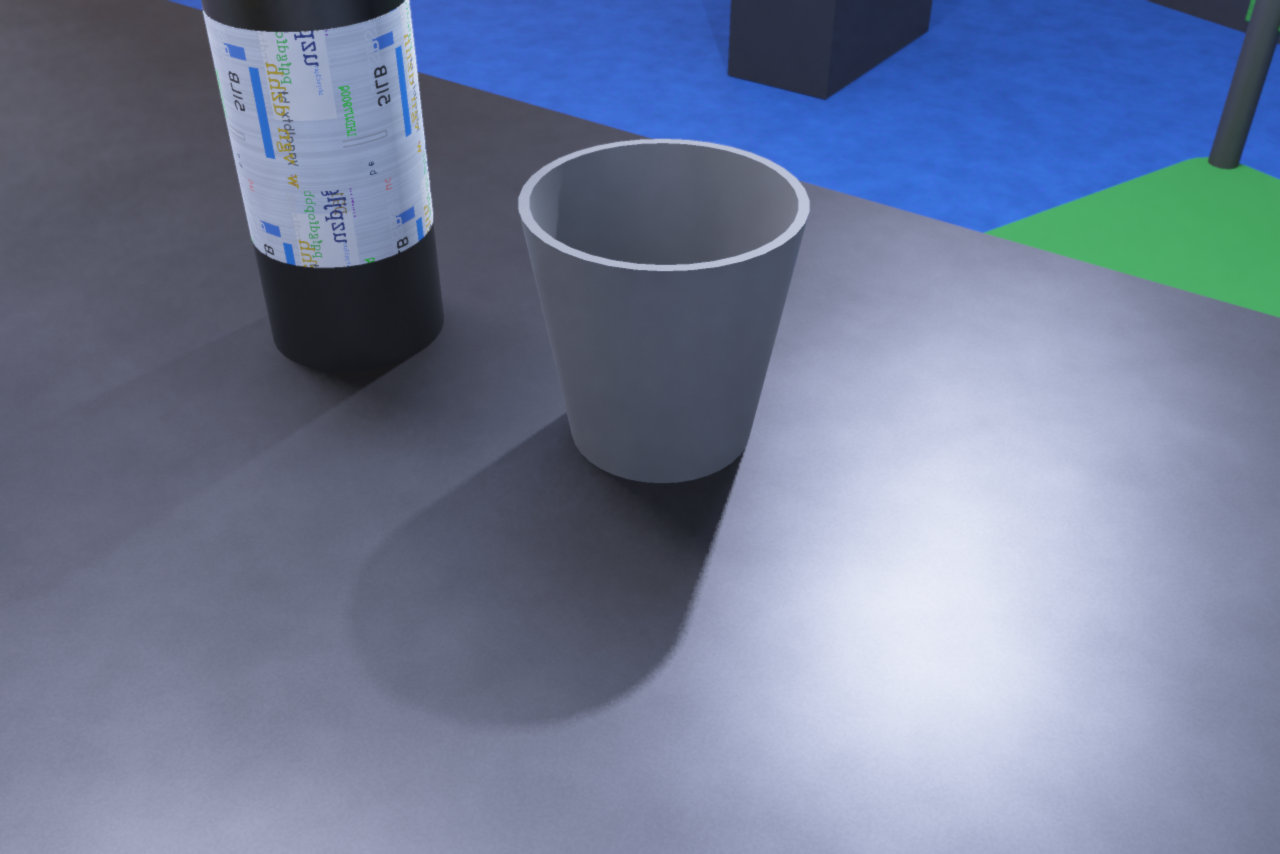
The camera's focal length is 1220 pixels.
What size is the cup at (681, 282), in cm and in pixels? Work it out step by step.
Physical size ~ 10.2 cm
Endpoints: (648, 139), (725, 466)
Size in the image = sqrt((725 - 648)**2 + (466 - 139)**2) = 336 px
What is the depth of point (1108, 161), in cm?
227.1
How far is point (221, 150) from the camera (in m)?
0.55
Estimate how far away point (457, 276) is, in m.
0.46
